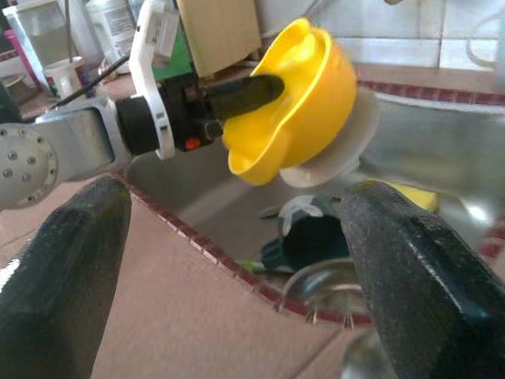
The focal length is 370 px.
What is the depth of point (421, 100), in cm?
42.3
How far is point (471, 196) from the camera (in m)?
0.426
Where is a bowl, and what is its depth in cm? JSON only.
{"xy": [300, 105], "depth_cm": 22.0}
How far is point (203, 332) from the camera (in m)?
0.225
